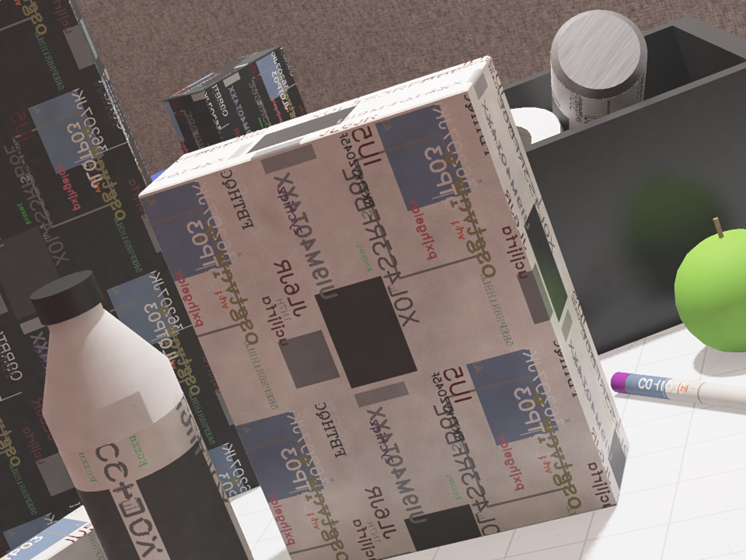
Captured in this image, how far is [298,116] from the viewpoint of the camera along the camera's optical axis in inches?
49.69

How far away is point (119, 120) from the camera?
904 mm

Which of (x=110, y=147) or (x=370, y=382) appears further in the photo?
(x=110, y=147)

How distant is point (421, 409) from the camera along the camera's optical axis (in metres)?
0.78

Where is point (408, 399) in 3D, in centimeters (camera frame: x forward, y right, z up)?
(77.5, 1.6, -5.3)

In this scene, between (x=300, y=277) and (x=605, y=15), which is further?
(x=605, y=15)

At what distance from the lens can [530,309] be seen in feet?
2.45

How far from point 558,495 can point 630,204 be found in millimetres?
216

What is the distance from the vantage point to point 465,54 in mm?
4265

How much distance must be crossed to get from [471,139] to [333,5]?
12.501ft

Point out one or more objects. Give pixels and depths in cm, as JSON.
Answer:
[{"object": "box", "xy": [392, 321], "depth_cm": 76.4}, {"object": "can", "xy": [596, 67], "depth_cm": 96.1}]

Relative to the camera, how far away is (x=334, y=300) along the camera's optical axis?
30.18 inches

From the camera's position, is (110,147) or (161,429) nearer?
(161,429)

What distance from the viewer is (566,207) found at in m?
0.93

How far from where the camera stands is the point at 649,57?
43.47 inches

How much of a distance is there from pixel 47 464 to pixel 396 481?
9.32 inches

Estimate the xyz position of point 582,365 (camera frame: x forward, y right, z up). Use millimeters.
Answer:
(780, 93, -38)

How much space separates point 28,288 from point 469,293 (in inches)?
10.84
